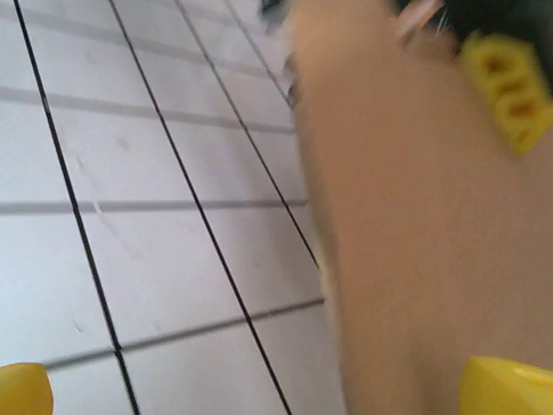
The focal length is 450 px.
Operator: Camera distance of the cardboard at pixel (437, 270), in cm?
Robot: 13.2 cm
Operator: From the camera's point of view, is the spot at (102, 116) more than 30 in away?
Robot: No
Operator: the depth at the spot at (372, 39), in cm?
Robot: 12.5 cm
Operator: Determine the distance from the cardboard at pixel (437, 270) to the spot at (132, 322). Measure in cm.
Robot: 19.3 cm
